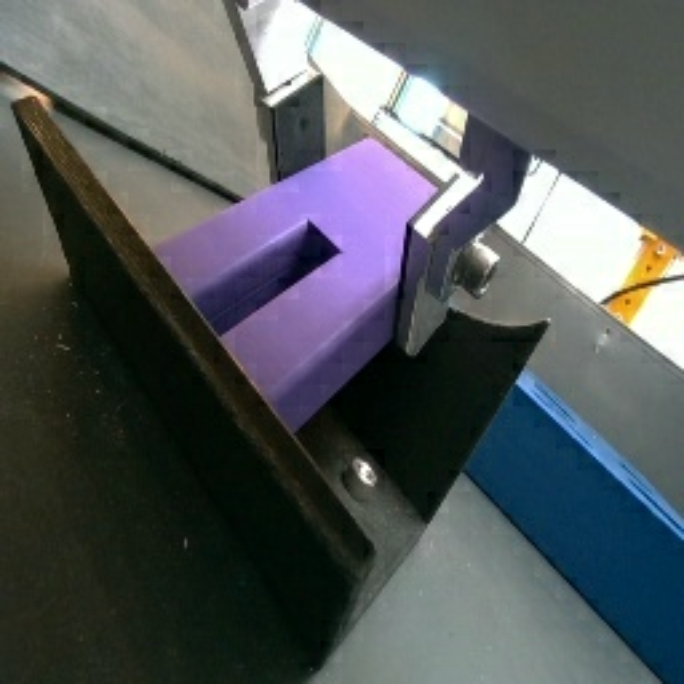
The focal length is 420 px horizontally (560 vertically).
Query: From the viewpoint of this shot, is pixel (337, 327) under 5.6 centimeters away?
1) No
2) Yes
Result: 1) No
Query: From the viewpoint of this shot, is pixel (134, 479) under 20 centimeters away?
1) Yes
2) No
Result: 1) Yes
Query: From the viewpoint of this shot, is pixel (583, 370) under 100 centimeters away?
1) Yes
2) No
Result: 1) Yes
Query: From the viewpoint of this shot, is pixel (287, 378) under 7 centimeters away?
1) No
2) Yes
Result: 1) No
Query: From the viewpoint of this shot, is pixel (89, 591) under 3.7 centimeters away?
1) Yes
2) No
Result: 2) No
